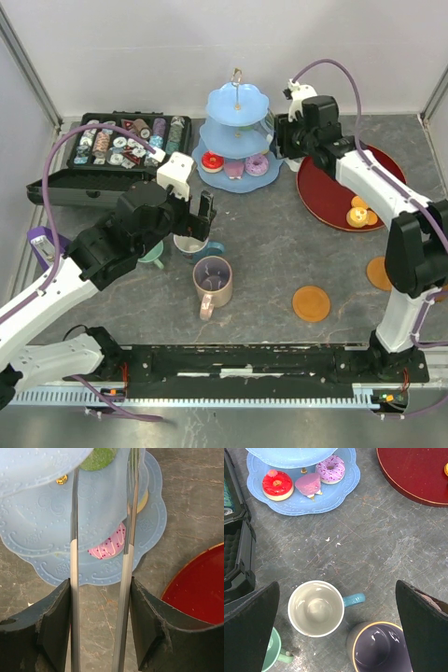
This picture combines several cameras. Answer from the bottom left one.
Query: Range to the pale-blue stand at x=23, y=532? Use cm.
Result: roughly 22.0 centimeters
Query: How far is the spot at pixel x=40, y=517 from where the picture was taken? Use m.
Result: roughly 0.226 meters
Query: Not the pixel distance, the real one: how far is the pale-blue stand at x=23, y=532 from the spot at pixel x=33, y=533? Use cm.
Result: roughly 1.2 centimeters
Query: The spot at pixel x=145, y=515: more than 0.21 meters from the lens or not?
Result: yes
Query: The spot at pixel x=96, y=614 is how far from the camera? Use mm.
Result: roughly 316 millimeters
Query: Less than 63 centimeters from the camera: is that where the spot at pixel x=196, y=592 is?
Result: yes
